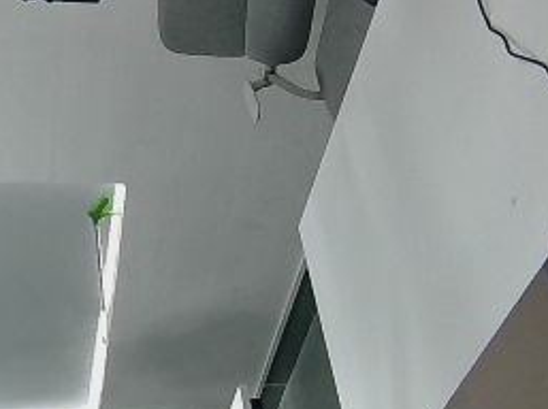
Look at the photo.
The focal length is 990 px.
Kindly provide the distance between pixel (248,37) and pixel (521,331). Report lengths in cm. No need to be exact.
196
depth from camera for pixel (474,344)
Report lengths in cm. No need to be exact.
121
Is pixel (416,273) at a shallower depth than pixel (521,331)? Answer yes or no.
no
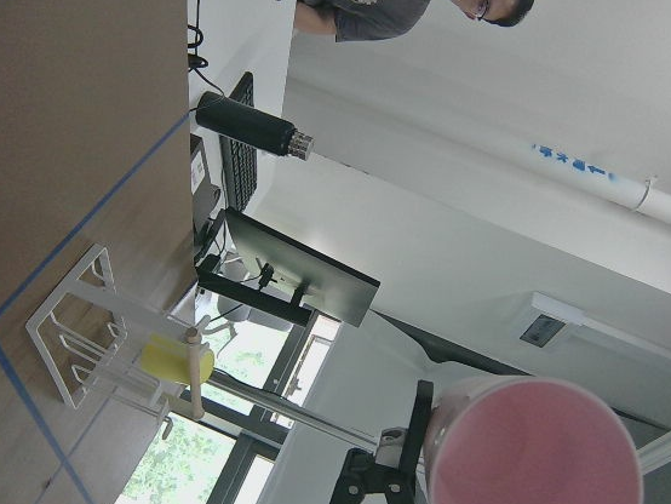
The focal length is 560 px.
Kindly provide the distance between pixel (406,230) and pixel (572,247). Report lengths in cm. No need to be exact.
71
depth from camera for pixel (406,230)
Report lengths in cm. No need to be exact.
260
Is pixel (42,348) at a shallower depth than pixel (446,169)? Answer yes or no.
yes
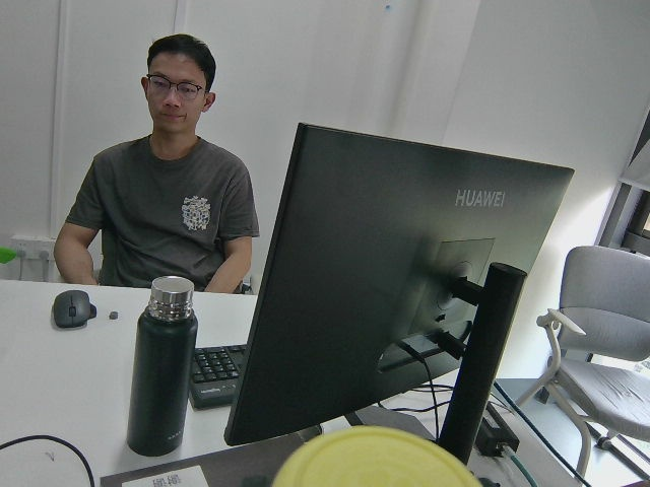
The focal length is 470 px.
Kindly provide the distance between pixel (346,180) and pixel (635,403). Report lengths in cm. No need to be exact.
170
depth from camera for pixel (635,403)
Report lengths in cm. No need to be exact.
160
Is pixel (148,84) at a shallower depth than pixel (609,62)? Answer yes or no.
yes
